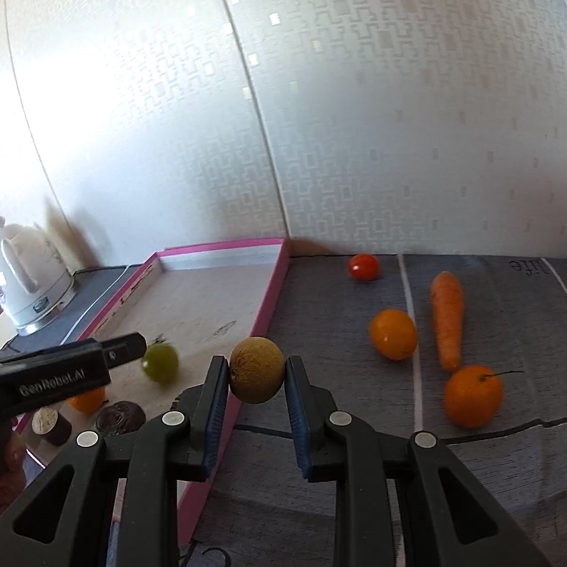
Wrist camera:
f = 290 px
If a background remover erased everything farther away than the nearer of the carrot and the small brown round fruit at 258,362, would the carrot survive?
No.
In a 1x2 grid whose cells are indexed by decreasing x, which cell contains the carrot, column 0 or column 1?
Column 0.
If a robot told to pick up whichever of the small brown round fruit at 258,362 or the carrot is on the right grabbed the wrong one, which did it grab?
The small brown round fruit.
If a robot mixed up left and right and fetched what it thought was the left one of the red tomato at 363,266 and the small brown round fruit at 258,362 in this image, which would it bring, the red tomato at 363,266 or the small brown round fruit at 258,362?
The red tomato.
